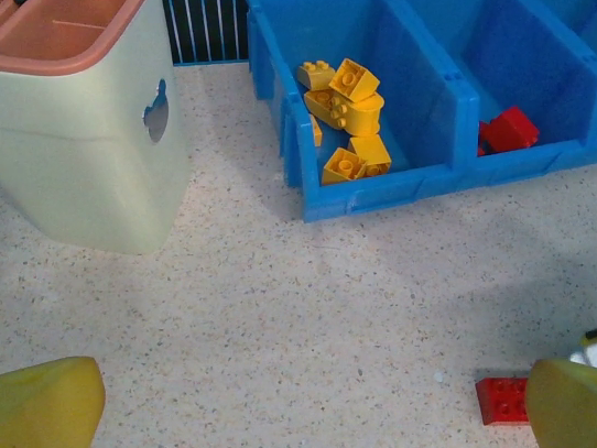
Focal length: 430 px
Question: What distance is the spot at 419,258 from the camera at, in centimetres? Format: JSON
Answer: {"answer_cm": 40.3}

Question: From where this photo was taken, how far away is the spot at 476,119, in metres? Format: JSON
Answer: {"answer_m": 0.373}

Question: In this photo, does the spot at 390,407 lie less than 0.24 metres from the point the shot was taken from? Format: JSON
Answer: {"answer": false}

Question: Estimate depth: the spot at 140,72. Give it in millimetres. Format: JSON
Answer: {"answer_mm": 278}

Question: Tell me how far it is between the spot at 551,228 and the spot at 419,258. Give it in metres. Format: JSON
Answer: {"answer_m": 0.151}

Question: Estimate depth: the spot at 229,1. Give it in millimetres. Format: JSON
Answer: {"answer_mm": 517}

